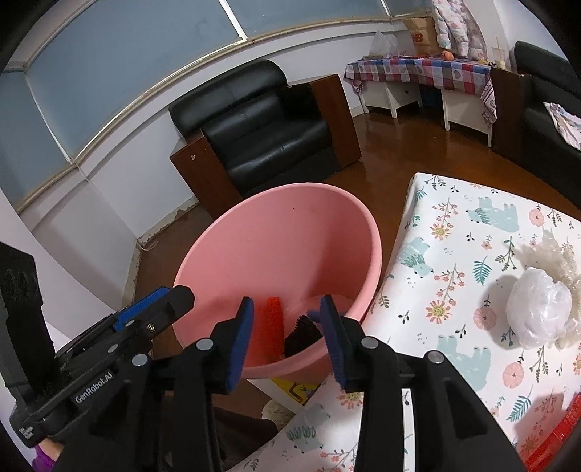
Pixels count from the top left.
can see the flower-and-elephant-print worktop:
yes
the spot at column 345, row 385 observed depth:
0.063 m
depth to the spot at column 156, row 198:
1.557 m
